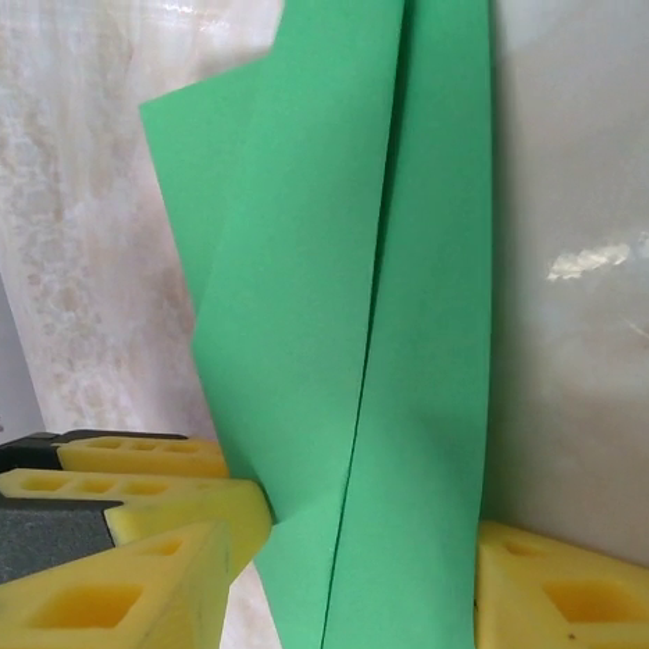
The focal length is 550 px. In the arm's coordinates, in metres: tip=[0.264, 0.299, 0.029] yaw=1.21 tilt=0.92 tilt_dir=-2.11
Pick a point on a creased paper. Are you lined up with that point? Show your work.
Creased paper: pixel (355, 348)
Going straight down, the gripper lands at: (387, 523)
Gap right in the image: about -0.010 m
Gap up in the image: about 0.032 m
Image right, in the arm's axes = (cos(yaw), sin(yaw)) = (cos(1.21), sin(1.21)) = (0.353, 0.936)
Image up, in the arm's axes = (-sin(yaw), cos(yaw)) = (-0.936, 0.353)
Move = gap right * image right + gap up * image up = -0.010 * (0.353, 0.936) + 0.032 * (-0.936, 0.353) = (-0.033, 0.002) m
Goal = tip + move = (0.264, 0.299) + (-0.033, 0.002) = (0.231, 0.301) m
Length of the move = sqrt((-0.033)^2 + 0.002^2) = 0.033 m
Lined up (within 0.02 m)? 0.033 >= 0.02, so no
